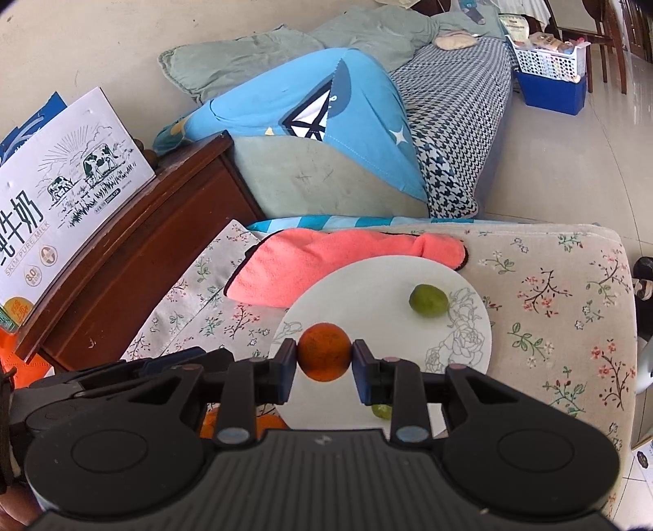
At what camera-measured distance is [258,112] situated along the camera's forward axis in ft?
1.284

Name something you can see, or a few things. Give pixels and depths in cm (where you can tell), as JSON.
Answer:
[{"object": "plate", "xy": [367, 294], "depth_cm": 30.8}, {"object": "milk carton", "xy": [61, 196]}, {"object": "green fruit", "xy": [429, 300], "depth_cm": 24.9}]

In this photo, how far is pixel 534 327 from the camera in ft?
0.702

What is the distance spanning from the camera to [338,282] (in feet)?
1.077

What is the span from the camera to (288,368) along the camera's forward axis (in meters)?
0.111

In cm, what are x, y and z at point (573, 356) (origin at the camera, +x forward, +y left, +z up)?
(17.8, -20.5, -6.6)

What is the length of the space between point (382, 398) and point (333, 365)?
0.040 metres

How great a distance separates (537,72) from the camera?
964 mm

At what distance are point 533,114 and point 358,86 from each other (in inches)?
56.17

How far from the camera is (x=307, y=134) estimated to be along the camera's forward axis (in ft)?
1.232

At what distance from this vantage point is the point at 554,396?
0.550 feet

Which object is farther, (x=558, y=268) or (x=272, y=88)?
(x=272, y=88)

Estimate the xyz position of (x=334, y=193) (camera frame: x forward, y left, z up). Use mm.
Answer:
(445, -19, 122)

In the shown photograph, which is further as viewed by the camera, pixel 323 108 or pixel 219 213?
pixel 219 213

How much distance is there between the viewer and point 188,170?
426 millimetres

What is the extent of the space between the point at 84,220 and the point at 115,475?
1.551 ft

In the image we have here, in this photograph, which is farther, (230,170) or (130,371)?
(230,170)

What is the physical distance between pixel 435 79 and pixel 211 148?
2.222ft
